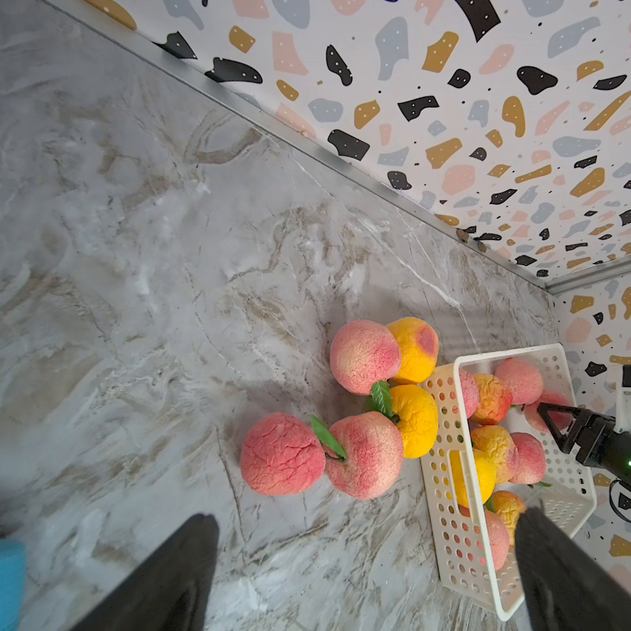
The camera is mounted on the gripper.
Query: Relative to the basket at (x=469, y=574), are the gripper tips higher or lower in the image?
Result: higher
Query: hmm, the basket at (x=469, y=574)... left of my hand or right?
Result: right
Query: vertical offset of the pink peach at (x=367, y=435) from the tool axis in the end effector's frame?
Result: 5.0in down
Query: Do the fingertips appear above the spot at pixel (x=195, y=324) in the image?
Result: no
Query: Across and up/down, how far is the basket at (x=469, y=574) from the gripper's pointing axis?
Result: 4.3in right and 11.7in down
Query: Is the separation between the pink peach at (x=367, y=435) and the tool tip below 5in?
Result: no
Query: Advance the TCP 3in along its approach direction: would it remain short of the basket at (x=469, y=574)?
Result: yes
